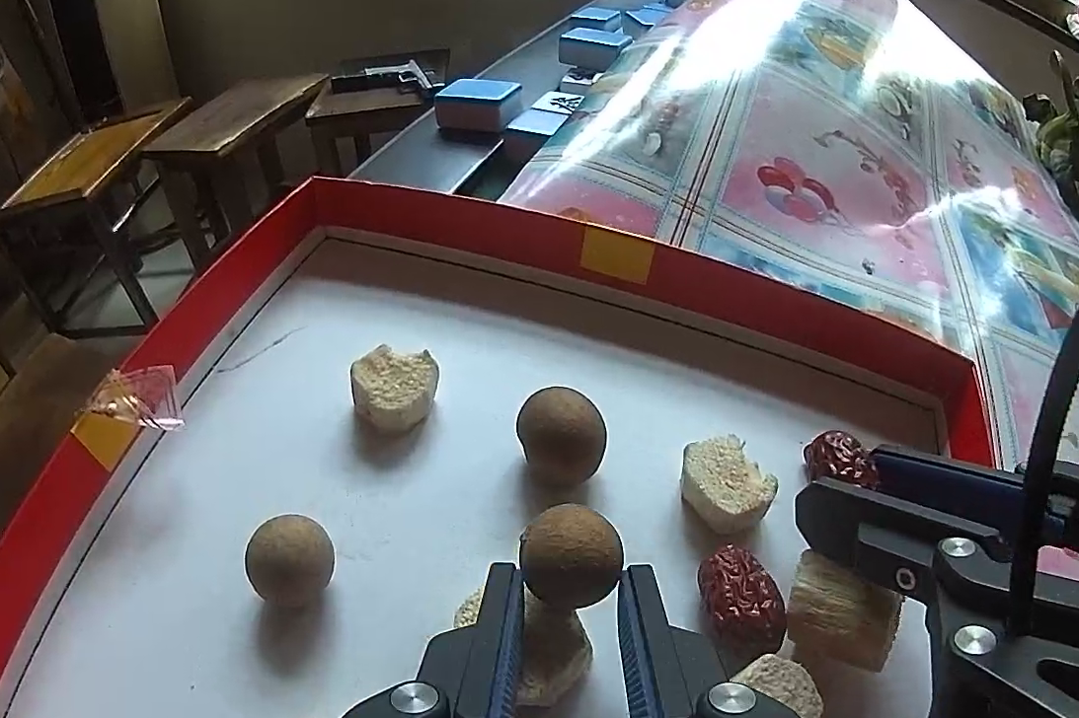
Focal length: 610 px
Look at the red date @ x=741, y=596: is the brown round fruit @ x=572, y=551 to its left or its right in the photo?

left

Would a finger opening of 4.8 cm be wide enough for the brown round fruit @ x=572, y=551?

yep

